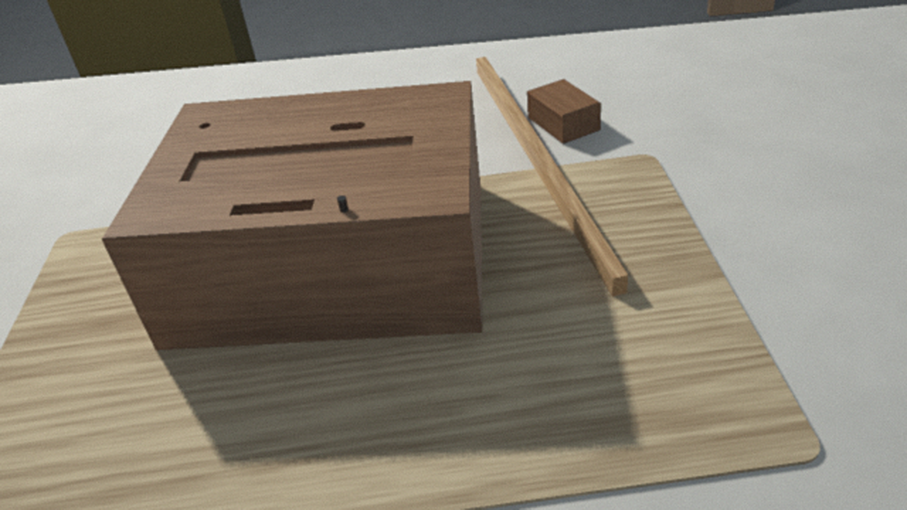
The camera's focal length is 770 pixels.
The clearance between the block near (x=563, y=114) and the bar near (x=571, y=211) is 0.9 cm.
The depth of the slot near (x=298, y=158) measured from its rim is 0.4 cm.
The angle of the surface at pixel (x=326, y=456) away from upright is 90 degrees.
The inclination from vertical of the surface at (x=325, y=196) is 90 degrees.
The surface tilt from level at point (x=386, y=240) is 90 degrees.
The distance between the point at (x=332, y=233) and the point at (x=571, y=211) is 15.8 cm.
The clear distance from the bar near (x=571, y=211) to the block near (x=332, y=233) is 4.0 cm.
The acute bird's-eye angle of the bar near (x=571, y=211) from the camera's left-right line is 77 degrees.
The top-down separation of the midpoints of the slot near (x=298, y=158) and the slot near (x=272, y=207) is 4.5 cm.
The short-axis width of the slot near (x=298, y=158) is 2.9 cm.
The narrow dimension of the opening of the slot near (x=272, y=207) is 0.9 cm.
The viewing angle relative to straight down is 51 degrees.
